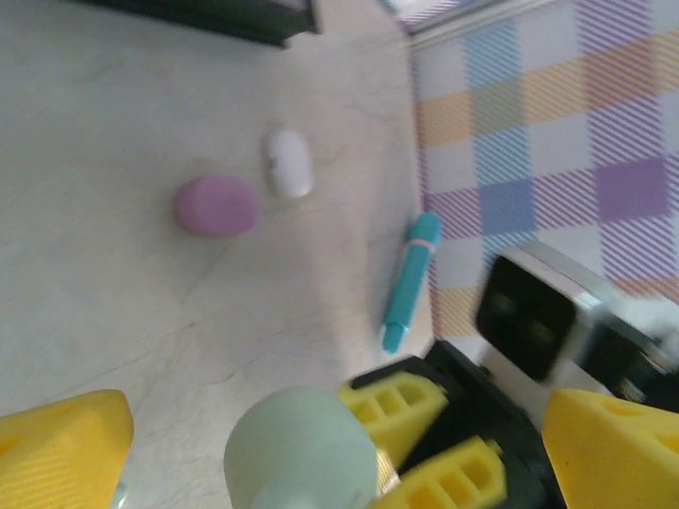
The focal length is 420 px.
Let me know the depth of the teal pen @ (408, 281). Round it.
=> around 22 in
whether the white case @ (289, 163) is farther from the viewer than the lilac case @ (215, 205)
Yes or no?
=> yes
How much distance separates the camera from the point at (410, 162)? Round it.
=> around 26 in
